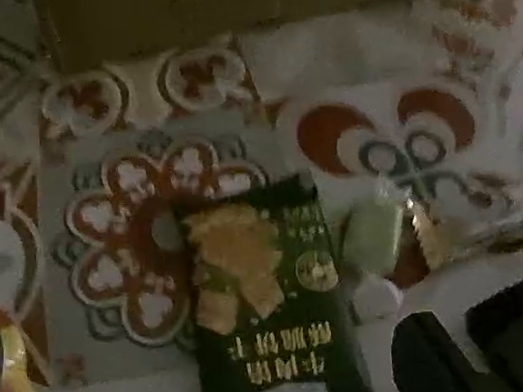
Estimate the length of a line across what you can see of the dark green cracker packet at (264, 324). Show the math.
Actual span ≈ 4.4 cm
Edge pixels: (195, 344), (342, 303)
Span in pixels = sqrt((342 - 195)^2 + (344 - 303)^2) = 153 px
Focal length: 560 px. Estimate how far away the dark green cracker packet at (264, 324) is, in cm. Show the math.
Depth = focal length * actual span / span in pixels = 560 * 4.4 / 153 = 16.1 cm
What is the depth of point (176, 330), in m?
0.165
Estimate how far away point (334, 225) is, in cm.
18.4
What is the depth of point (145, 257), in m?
0.182
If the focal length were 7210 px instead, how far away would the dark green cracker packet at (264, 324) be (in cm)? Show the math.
Depth = focal length * actual span / span in pixels = 7210 * 4.4 / 153 = 207.3 cm
